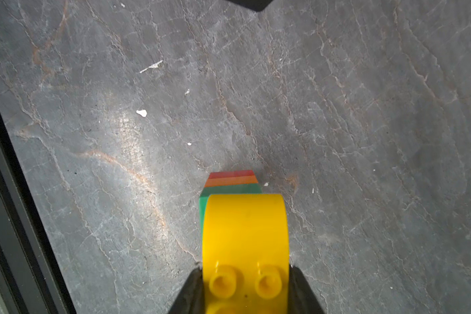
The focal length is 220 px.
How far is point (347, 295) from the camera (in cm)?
26.4
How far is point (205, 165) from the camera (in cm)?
23.9
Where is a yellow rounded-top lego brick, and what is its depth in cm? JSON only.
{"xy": [246, 246], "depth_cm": 8.1}
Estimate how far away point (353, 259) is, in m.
0.260
